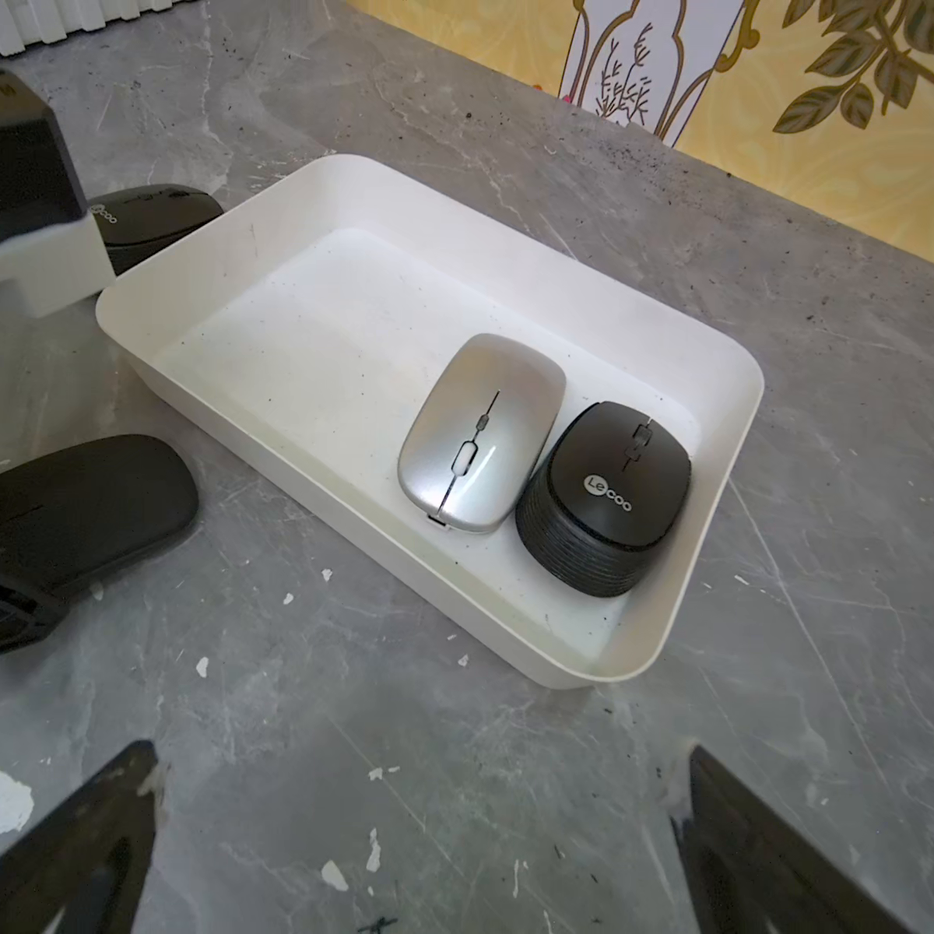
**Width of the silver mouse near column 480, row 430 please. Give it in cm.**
5.6

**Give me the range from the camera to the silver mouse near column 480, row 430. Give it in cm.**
23.9

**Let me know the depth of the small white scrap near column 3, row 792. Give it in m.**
0.170

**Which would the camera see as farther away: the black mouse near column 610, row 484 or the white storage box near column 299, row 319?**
white storage box

